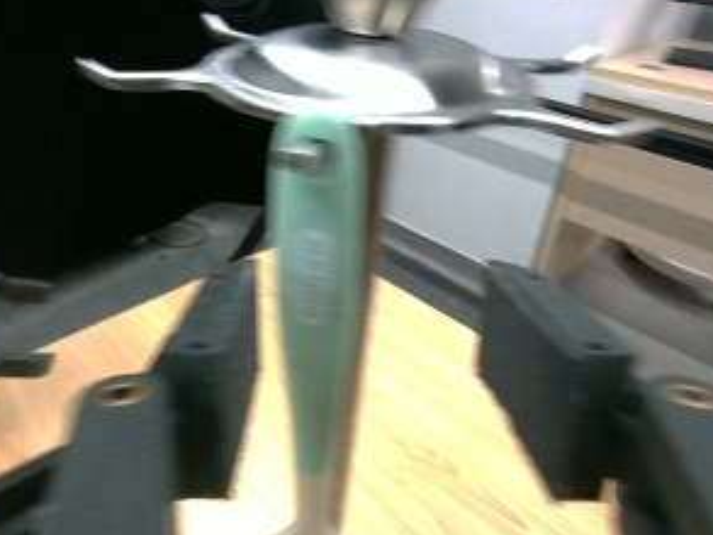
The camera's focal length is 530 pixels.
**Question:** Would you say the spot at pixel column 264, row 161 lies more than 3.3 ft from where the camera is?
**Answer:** Yes

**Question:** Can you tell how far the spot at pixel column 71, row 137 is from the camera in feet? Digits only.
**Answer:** 5.0

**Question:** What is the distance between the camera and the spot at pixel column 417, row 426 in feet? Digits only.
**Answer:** 1.7

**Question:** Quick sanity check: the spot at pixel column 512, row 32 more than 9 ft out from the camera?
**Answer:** No

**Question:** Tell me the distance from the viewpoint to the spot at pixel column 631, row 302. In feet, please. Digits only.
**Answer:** 5.9

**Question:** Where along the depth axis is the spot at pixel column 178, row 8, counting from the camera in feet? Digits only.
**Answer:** 5.2

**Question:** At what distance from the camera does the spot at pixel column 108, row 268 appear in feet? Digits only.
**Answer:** 5.7

